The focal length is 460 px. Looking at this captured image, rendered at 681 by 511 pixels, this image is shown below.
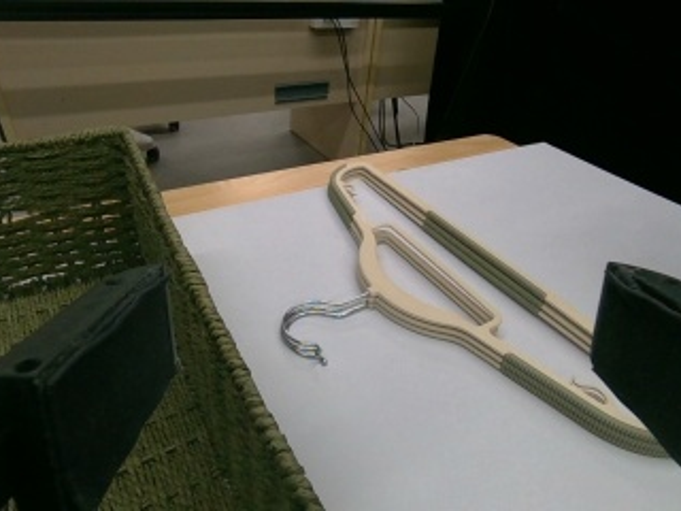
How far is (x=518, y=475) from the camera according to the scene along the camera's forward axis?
268 mm

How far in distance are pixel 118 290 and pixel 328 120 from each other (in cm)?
198.0

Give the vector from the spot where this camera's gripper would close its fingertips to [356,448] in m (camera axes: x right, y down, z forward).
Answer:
(0.001, 0.107, 0.160)

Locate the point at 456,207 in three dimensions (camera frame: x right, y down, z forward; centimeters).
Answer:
(13.2, -5.5, 52.7)

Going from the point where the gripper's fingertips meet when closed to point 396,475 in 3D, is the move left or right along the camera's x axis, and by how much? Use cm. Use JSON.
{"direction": "right", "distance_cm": 2.4}

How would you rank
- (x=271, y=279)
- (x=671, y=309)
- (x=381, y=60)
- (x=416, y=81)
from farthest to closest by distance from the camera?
(x=416, y=81), (x=381, y=60), (x=271, y=279), (x=671, y=309)

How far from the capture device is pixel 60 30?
1168mm

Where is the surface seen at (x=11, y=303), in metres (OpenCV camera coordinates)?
(-0.243, 0.035, 0.336)

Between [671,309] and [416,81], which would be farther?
[416,81]

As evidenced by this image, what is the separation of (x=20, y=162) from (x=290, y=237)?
225 millimetres

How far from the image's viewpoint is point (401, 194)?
1.683 ft

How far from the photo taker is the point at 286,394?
11.81 inches

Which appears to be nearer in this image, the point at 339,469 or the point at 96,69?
the point at 339,469

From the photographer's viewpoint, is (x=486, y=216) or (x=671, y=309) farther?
(x=486, y=216)

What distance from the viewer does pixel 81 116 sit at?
1.301m

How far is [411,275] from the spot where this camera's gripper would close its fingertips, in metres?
0.308

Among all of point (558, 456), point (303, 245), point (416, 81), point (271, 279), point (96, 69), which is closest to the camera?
point (558, 456)

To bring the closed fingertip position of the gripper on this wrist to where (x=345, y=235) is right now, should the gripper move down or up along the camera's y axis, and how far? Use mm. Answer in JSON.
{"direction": "up", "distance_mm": 28}

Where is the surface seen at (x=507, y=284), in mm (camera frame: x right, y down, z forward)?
(146, 25, 406)

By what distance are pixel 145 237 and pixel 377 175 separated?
29.8 cm

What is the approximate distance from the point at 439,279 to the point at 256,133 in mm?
1964

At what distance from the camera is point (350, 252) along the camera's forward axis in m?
0.436

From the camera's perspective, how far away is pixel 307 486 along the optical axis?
13.4 centimetres

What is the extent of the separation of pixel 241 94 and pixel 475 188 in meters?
1.156

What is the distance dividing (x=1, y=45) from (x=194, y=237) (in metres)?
1.101

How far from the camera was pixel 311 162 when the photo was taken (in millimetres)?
2006

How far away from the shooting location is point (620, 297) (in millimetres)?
81
